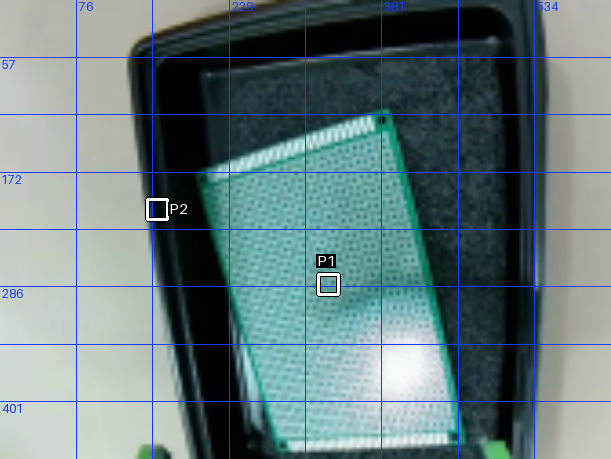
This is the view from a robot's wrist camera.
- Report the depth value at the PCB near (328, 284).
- 0.191m
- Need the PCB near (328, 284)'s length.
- 0.122m
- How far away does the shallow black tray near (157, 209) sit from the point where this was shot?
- 0.188m
